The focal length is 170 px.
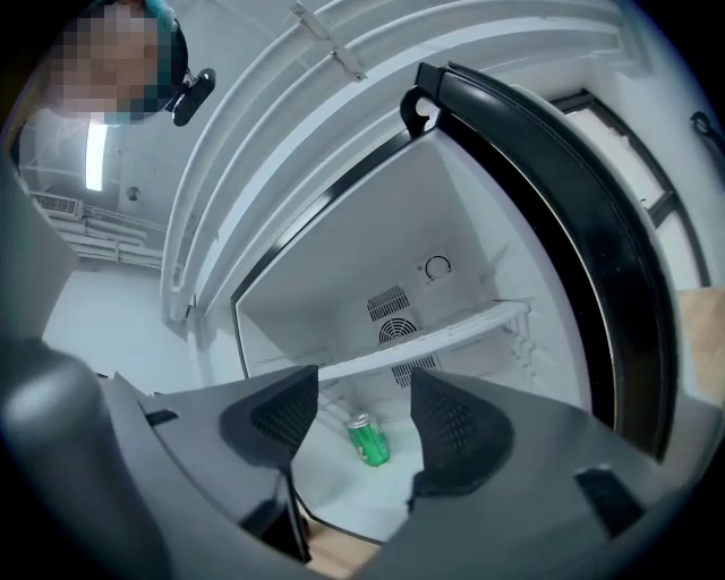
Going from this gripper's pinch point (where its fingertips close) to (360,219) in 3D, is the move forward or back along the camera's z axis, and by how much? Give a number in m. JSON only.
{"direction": "forward", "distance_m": 0.072}

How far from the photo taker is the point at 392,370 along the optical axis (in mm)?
318

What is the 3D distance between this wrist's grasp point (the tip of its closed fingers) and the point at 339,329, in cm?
30.0

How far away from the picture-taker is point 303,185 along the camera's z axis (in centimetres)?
82.7

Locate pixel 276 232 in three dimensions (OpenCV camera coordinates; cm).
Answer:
(-49.2, -29.4, 90.3)

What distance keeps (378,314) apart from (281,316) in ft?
0.65

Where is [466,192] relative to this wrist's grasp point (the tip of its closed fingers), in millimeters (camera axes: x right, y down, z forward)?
(90, -127, 8)

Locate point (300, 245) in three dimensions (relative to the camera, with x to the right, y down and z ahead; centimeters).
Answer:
(-7.1, -4.5, 18.8)

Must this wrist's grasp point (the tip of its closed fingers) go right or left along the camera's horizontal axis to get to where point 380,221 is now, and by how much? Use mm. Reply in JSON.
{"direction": "right", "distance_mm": 28}

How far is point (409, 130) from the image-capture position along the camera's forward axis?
0.12 metres

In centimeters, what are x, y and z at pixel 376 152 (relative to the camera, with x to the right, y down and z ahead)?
(1.3, -12.2, 13.5)

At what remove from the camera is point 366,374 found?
0.34m

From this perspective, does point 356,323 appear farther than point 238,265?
No

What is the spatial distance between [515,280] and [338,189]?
17.4 cm

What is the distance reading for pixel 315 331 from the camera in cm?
37.7

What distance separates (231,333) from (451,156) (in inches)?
77.84

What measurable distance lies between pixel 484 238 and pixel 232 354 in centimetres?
193.5

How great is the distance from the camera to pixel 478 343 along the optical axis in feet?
0.80

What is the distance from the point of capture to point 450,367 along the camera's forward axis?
0.26 metres

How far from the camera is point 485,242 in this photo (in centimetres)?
13.4

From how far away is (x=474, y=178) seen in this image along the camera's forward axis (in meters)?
0.09

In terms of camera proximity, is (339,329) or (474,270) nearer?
(474,270)

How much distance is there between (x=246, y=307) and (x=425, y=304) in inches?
12.69

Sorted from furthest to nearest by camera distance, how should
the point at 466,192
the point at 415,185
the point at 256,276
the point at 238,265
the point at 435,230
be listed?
the point at 238,265
the point at 435,230
the point at 256,276
the point at 415,185
the point at 466,192

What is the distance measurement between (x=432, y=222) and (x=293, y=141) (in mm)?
881

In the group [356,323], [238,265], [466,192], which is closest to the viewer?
[466,192]

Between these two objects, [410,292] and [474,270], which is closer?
[474,270]
